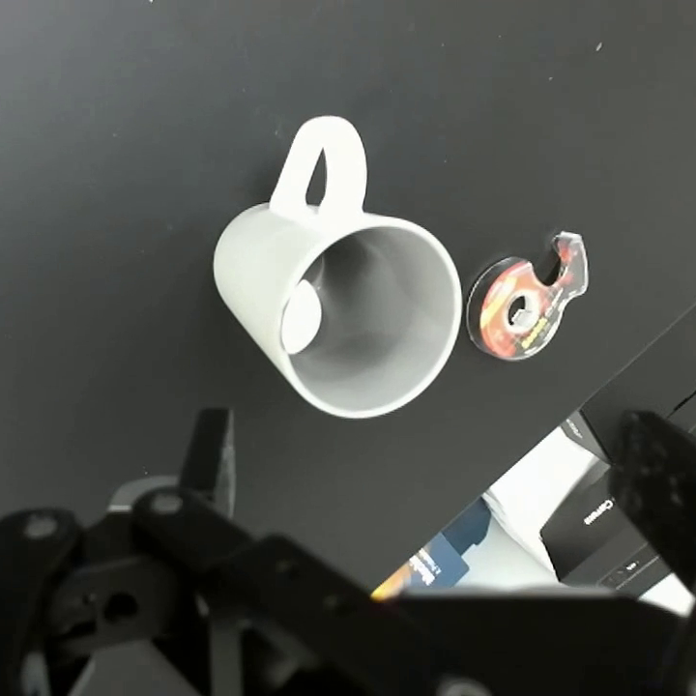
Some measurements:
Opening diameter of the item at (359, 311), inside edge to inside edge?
Approximately 0.079 metres
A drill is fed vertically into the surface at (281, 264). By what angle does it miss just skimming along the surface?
Approximately 4 degrees
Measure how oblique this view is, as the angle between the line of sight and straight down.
Approximately 31 degrees
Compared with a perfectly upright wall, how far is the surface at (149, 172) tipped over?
Approximately 90 degrees
